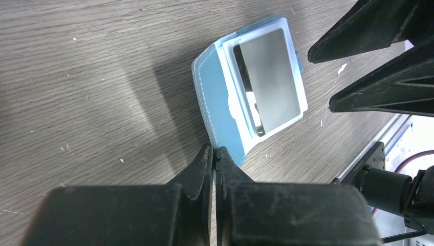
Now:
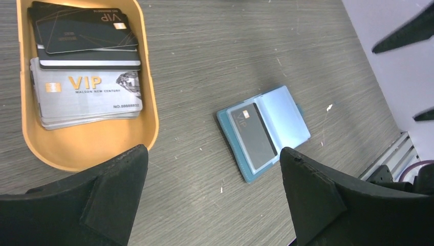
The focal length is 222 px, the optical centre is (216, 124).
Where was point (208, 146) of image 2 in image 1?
[138, 153]
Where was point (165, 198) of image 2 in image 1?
out of view
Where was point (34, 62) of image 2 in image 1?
out of view
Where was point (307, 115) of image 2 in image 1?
[312, 82]
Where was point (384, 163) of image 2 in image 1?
[380, 139]
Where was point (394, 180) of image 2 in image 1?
[383, 156]
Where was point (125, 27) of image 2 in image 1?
out of view
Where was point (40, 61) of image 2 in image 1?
out of view
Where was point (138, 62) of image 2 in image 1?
out of view
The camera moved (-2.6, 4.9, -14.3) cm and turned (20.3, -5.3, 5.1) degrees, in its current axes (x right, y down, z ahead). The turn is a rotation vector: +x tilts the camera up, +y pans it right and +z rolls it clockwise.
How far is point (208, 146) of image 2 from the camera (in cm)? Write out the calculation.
In image 1: (138, 153)
Lens distortion: small
With the camera's turn undone = (138, 153) rotated by (-20.3, 5.3, -5.1) degrees = (159, 245)
Disparity in y = 245 - 146 = 99 px
Pixels from centre = 245 - 124 = 121 px
Depth = (focal length * move down - pixels from centre * move ahead) / disparity = (222 * 4.9 - 121 * (-14.3)) / 99 = (1087.8 - (-1730.3)) / 99 = 2818.1 / 99 = 28.5 cm
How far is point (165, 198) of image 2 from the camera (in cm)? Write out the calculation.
In image 1: out of view, so can't triangulate
Depth by eye: about 24.0 cm
